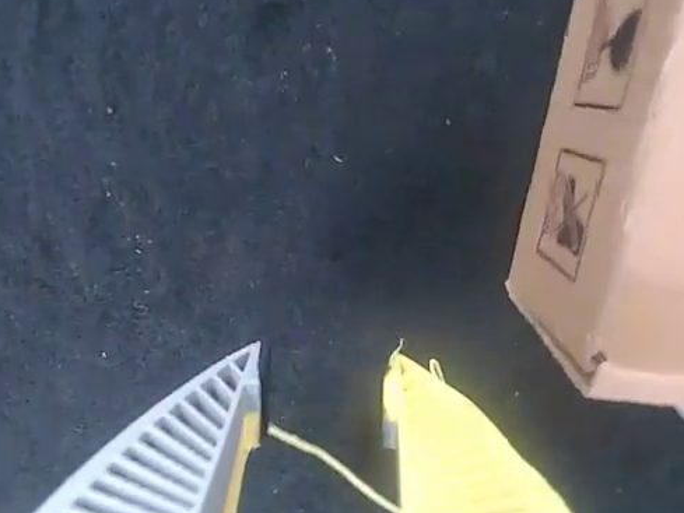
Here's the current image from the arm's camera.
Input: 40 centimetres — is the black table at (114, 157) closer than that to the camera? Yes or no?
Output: Yes.
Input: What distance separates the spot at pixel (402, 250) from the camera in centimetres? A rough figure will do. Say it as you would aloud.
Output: Sixteen centimetres.
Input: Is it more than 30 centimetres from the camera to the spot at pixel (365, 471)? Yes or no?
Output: No.
